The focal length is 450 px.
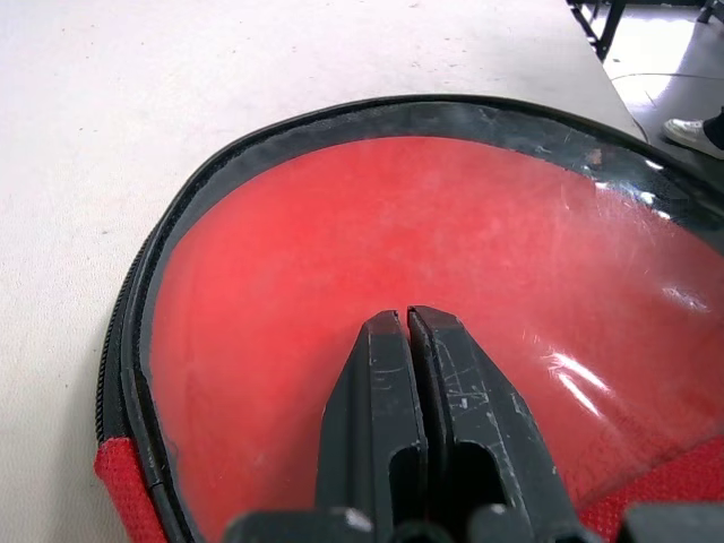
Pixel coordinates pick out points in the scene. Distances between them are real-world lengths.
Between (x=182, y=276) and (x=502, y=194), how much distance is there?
0.109 m

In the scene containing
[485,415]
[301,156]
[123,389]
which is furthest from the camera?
[301,156]

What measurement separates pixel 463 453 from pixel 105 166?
184 millimetres

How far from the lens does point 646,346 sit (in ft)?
0.389

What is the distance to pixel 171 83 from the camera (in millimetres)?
232

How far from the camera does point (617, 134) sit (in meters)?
0.162

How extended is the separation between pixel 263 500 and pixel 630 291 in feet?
0.382

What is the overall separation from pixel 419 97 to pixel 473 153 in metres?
0.031

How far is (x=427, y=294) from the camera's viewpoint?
4.99 inches

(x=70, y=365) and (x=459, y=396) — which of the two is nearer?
(x=459, y=396)

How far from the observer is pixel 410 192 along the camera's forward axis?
0.153m

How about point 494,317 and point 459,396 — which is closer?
point 459,396

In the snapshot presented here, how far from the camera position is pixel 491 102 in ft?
0.560

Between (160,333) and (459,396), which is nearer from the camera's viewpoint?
(459,396)

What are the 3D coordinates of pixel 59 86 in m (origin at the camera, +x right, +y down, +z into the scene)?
(-0.160, -0.098, 0.226)

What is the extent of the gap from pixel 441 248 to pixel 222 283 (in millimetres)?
67

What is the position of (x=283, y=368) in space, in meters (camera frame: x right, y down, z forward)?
(-0.020, 0.023, 0.106)

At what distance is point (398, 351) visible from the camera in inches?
3.00

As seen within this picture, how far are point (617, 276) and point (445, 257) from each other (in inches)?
2.10

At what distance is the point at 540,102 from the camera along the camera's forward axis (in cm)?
23.1

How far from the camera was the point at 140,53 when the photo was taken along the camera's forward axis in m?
0.257

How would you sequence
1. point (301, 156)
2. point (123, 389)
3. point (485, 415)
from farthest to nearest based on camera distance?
point (301, 156)
point (123, 389)
point (485, 415)

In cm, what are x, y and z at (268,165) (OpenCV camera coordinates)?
(-3.4, -3.8, 15.3)
